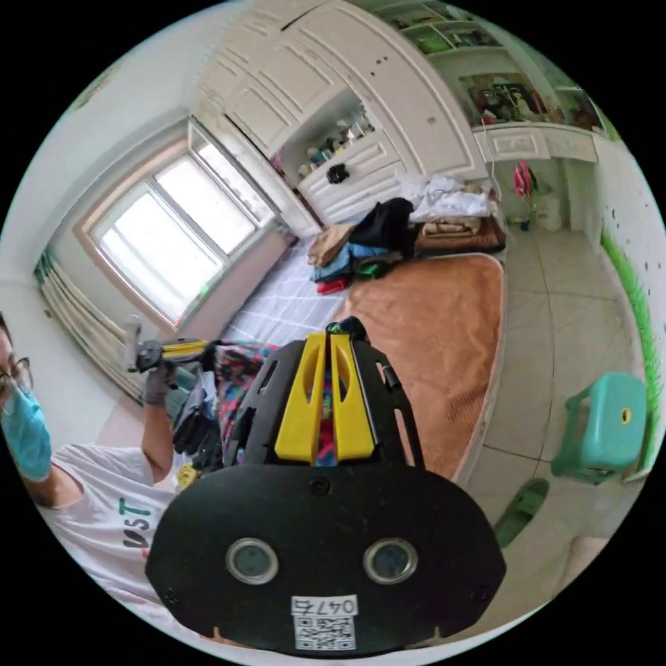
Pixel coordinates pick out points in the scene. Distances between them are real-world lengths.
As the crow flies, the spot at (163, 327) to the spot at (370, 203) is 2.68 m.
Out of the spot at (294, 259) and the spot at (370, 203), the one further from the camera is the spot at (294, 259).
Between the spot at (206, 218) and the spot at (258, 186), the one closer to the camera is the spot at (258, 186).
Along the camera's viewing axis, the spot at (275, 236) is 2.61 m out.
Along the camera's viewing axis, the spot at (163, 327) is 1.81 m out.
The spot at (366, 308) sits 0.93 m from the camera.
